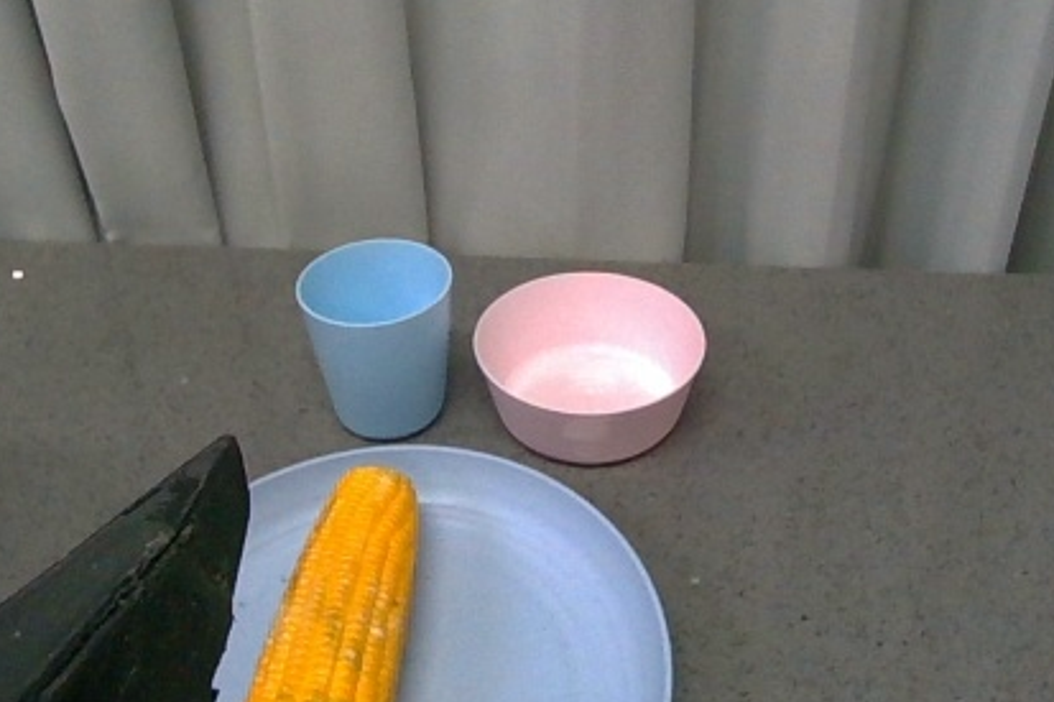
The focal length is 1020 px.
the bowl at (590, 361) est. width (centimetres): 11.5
further back: the bowl at (590, 361) or the corn at (325, 652): bowl
